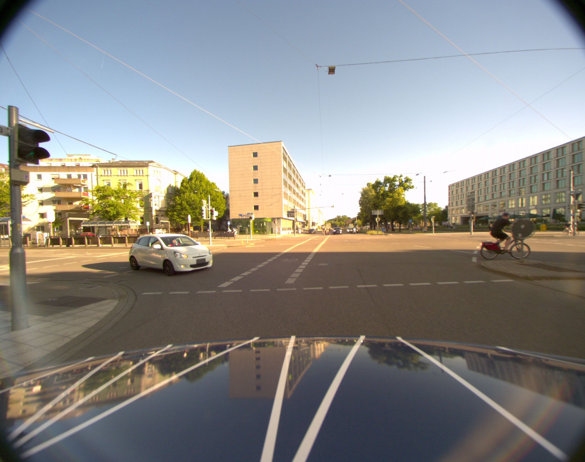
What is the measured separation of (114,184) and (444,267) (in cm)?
5963

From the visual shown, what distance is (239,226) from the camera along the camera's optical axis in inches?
1879

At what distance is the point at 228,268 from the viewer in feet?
29.1

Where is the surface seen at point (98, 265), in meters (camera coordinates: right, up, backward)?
(-10.08, -1.64, -10.59)

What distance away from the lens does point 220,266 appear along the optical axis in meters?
9.41

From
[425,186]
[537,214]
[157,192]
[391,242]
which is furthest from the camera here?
[537,214]

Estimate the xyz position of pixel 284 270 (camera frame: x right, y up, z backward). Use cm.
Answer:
(-36, -149, -831)

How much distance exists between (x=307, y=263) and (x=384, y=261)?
11.5ft

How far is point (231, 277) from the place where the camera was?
7.32 m

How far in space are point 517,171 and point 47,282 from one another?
108 metres

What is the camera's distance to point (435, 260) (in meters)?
9.07

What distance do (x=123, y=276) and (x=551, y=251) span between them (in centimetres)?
2102

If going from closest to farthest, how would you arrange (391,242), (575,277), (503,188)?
(575,277) → (391,242) → (503,188)

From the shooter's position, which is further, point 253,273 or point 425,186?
point 425,186

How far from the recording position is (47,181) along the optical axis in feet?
145

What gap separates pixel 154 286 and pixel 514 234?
38.8 feet

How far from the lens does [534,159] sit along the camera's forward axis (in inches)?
2527

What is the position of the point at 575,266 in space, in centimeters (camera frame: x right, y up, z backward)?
(1007, -118, -734)

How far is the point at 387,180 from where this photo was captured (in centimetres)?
5827

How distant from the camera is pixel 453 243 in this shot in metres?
16.6

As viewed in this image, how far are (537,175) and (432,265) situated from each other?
296 feet

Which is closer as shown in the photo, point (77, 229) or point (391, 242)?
point (391, 242)

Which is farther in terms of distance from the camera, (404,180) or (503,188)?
(503,188)
